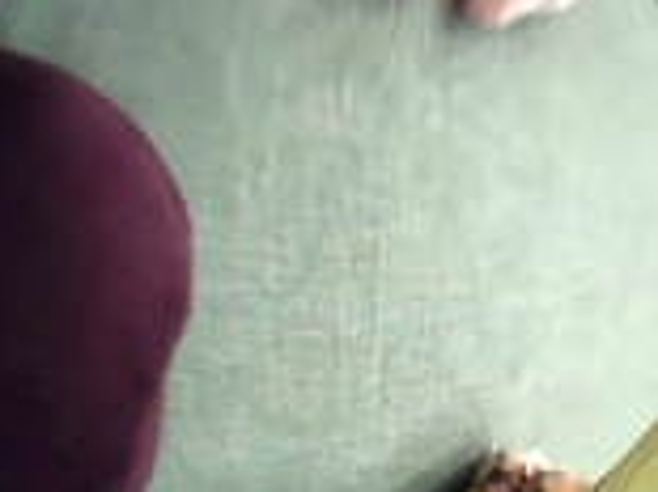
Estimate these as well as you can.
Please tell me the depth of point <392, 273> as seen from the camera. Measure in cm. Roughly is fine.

~9 centimetres

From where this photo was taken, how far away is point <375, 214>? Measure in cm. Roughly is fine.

~9 centimetres

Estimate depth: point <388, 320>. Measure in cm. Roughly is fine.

~9 centimetres

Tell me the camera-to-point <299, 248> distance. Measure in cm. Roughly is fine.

~8 centimetres

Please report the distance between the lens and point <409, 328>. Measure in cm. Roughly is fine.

~9 centimetres

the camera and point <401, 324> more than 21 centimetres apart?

No

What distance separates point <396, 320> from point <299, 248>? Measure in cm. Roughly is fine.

~4 centimetres

